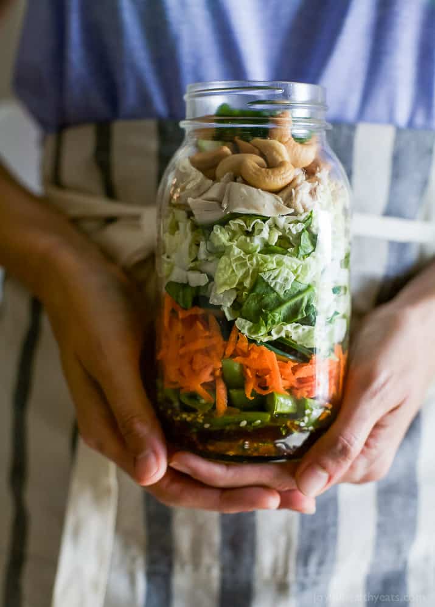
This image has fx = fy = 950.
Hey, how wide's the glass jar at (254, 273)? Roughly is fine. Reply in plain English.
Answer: 3 inches or so.
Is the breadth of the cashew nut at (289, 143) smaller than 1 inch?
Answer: Yes.
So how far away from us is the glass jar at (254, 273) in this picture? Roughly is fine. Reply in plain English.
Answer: It's about 17 inches away.
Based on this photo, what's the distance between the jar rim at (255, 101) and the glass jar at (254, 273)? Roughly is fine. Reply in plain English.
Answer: Somewhere around 3 inches.
